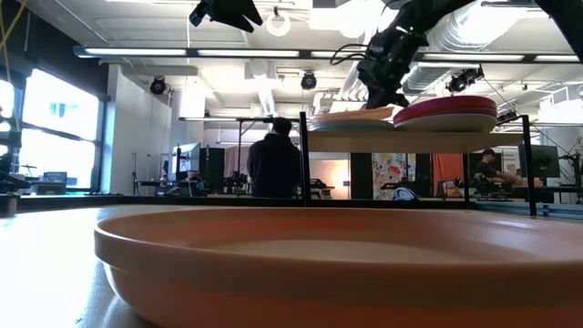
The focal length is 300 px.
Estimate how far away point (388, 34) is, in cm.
72.7
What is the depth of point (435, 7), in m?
0.630
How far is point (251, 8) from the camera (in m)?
0.522
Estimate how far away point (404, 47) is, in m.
0.685
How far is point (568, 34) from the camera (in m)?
0.444
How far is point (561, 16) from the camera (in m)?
0.452
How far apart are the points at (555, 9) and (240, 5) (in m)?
0.494
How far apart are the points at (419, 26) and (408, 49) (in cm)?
5.6
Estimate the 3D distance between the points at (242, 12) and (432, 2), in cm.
41.5
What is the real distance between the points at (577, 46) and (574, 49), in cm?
0.4
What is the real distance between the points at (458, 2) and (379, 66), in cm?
19.4
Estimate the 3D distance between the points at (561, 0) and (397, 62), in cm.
28.6
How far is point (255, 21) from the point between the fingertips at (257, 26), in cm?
2.2
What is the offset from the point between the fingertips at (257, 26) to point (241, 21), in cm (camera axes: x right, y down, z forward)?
-2.8, -0.8, -0.5
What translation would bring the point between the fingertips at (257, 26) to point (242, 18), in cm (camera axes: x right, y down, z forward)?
-2.7, -1.4, -0.3
